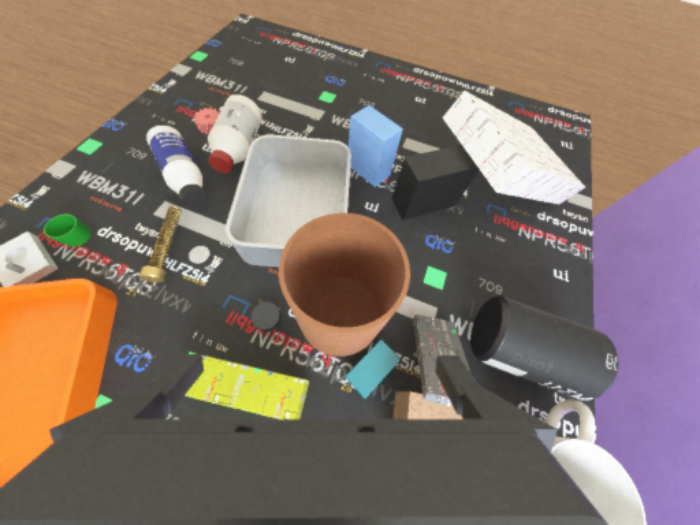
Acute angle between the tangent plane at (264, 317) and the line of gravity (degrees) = 90
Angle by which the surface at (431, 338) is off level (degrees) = 36
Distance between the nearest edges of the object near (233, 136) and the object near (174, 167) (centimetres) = 1.7
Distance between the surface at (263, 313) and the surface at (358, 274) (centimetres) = 11.9
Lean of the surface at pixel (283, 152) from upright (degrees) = 0
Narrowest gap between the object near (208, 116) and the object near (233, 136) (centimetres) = 1.3
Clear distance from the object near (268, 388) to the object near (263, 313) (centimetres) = 3.9
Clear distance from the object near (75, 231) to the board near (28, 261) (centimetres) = 1.9
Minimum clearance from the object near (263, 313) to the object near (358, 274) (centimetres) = 2.0
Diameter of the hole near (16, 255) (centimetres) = 2.3
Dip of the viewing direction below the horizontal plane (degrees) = 64
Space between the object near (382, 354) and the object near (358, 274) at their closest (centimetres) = 0.6
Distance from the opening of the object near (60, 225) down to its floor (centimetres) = 1.9
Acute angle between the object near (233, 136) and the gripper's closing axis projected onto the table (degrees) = 83
